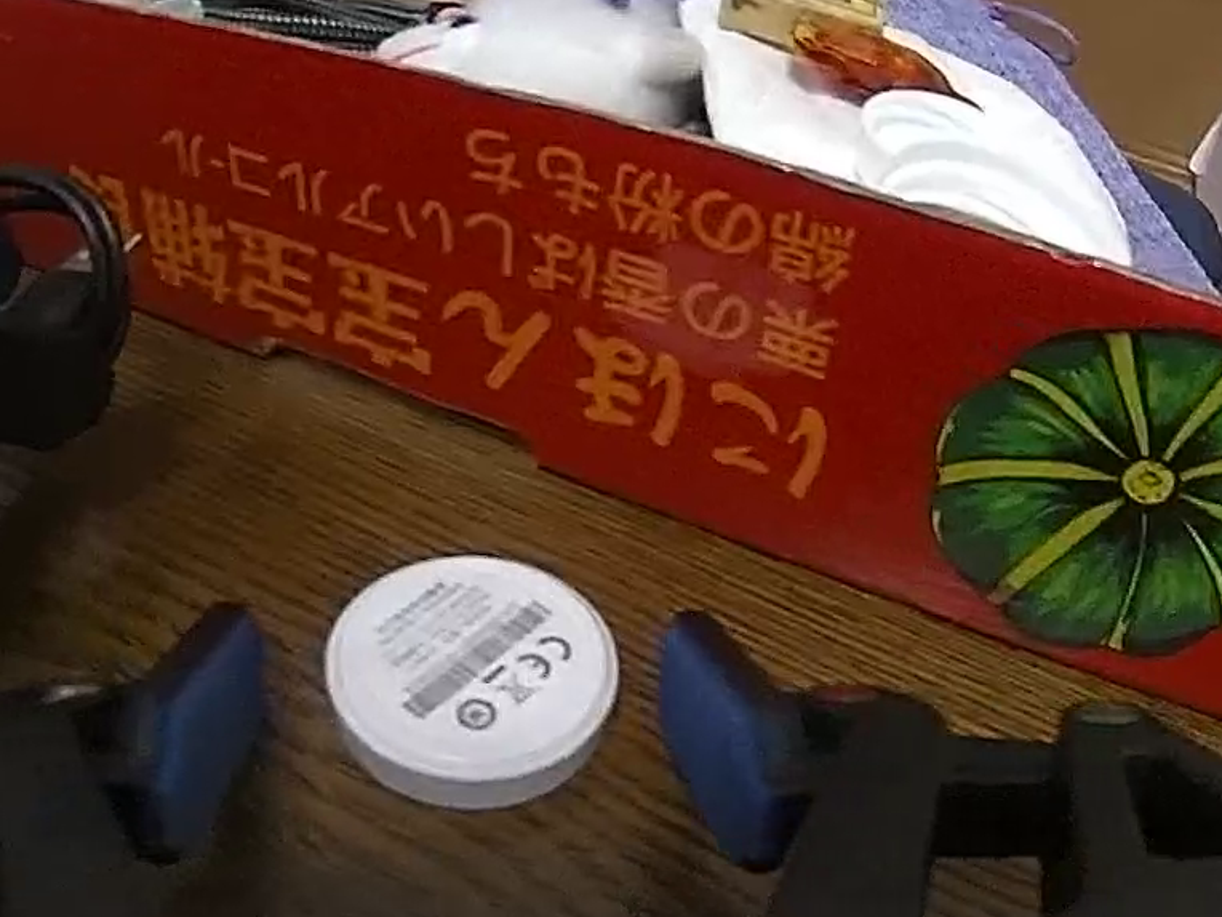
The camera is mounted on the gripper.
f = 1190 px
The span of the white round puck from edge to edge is 4 cm.
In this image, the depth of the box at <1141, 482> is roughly 14 cm.
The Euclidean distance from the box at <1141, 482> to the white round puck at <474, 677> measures 10 cm.
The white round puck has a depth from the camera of 16 cm.
